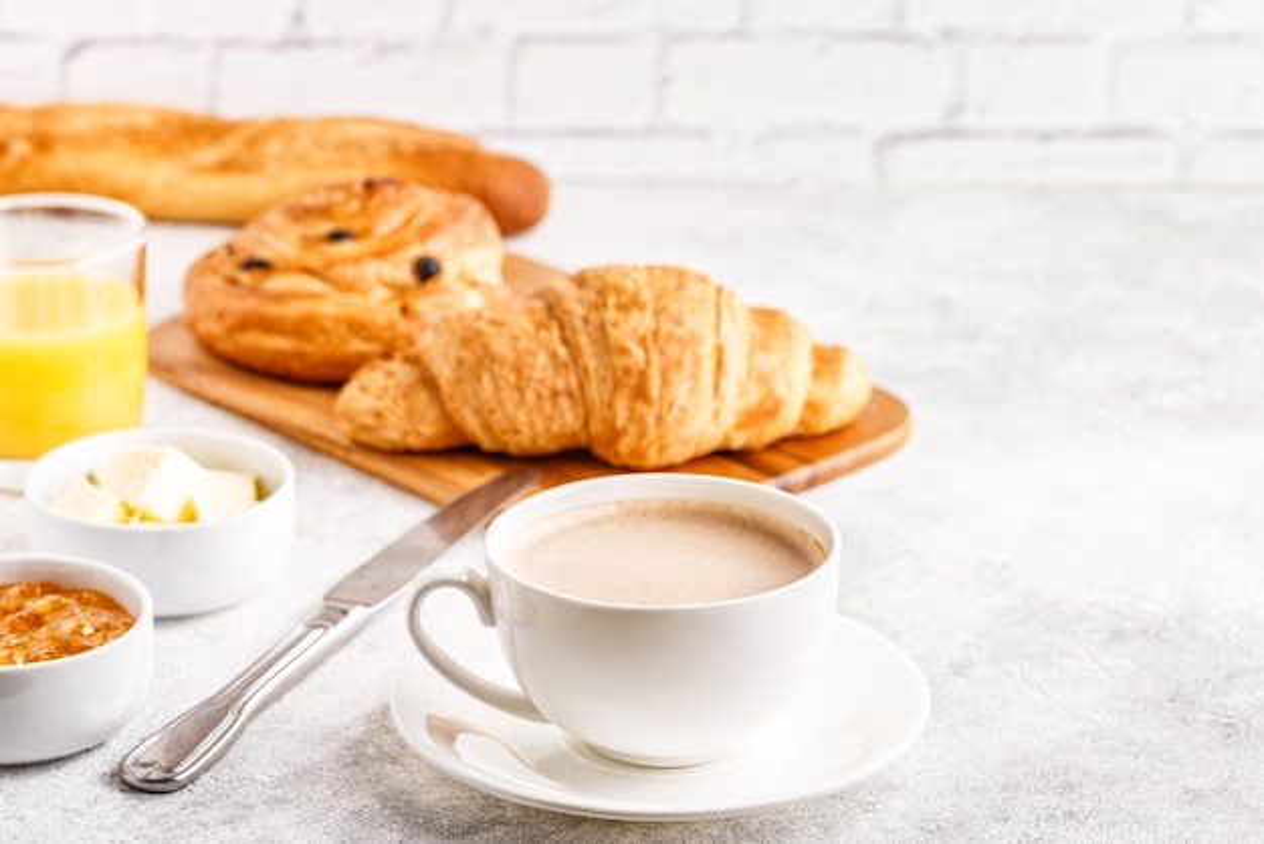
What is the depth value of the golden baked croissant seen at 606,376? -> 969 millimeters
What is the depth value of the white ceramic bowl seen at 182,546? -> 860 millimeters
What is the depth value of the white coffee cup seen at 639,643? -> 726 millimeters
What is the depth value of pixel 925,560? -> 921 millimeters
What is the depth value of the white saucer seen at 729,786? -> 749 millimeters
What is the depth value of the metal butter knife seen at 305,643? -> 824 millimeters
